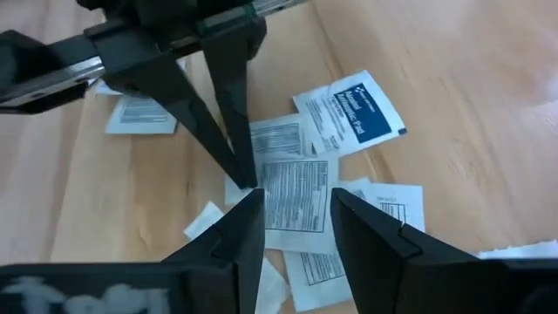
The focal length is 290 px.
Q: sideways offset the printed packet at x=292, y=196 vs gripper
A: 0.3 centimetres left
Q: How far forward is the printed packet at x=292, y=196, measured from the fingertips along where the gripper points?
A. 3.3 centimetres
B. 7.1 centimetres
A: A
